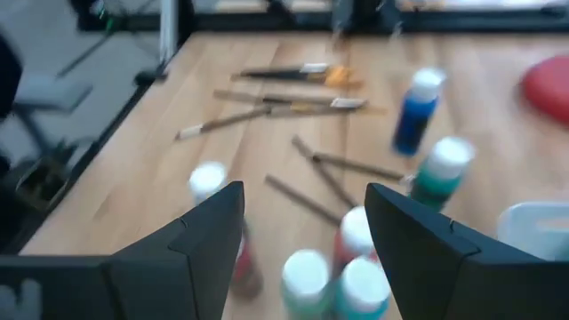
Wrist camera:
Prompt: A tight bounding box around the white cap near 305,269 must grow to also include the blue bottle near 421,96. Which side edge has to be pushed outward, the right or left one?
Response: Right

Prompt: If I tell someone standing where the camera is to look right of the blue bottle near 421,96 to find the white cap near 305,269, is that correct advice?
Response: No

